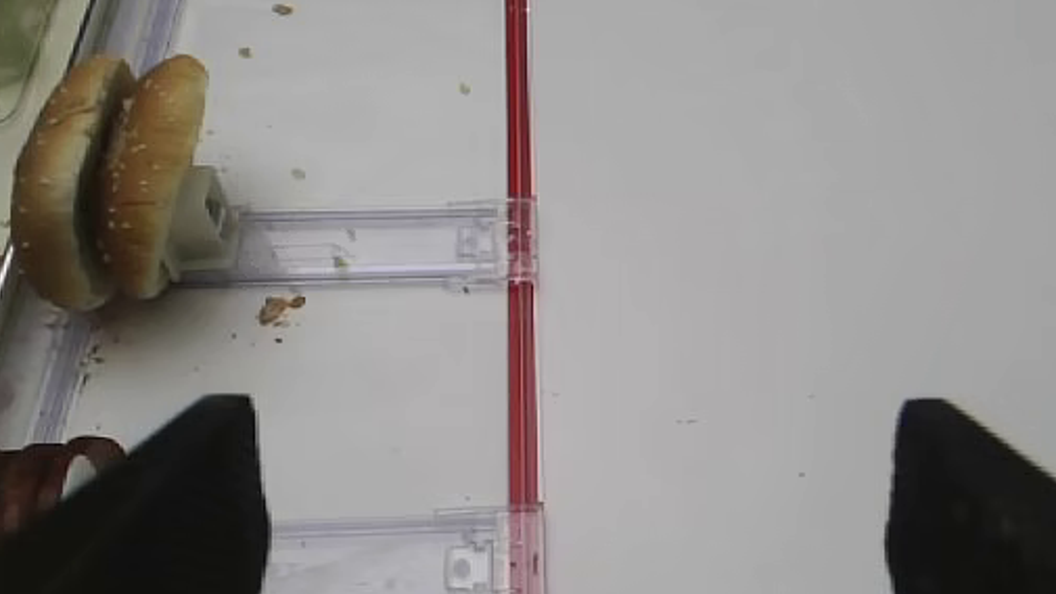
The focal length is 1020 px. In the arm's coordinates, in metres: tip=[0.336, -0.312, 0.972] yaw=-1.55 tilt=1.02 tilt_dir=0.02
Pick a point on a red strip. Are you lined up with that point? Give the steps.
Red strip: pixel (515, 291)
Going straight down, the gripper lands: below the picture
Error right in the picture: about -0.022 m
Error up in the picture: about 0.162 m
Picture right, in the arm's axes = (cos(yaw), sin(yaw)) = (cos(-1.55), sin(-1.55)) = (0.021, -1.000)
Picture up, in the arm's axes = (-sin(yaw), cos(yaw)) = (1.000, 0.021)
Move = error right * picture right + error up * picture up = -0.022 * (0.021, -1.000) + 0.162 * (1.000, 0.021) = (0.162, 0.025) m
Goal = tip + move = (0.336, -0.312) + (0.162, 0.025) = (0.498, -0.287) m
Distance to move = sqrt(0.162^2 + 0.025^2) = 0.164 m
Lined up (within 0.02 m)? 0.164 >= 0.02, so no
